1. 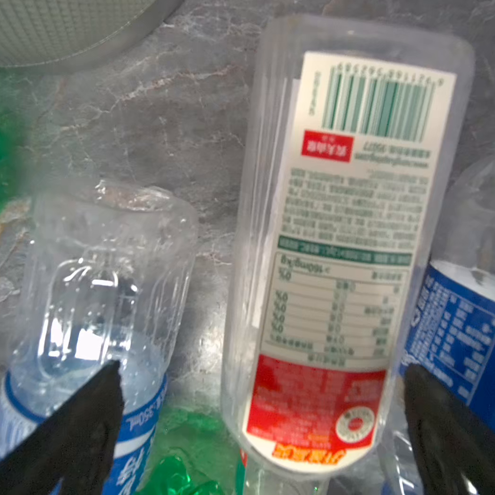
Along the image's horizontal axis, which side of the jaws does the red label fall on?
right
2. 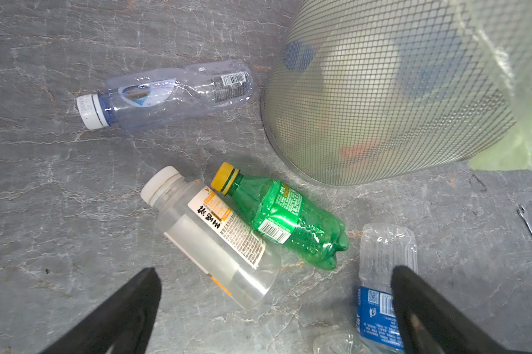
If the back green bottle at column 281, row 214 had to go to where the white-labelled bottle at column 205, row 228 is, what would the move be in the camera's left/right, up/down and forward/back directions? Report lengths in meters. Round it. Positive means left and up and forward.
[+0.07, -0.01, -0.03]
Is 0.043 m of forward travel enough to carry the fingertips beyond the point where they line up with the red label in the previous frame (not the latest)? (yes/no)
Yes.
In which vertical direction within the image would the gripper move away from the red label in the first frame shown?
down
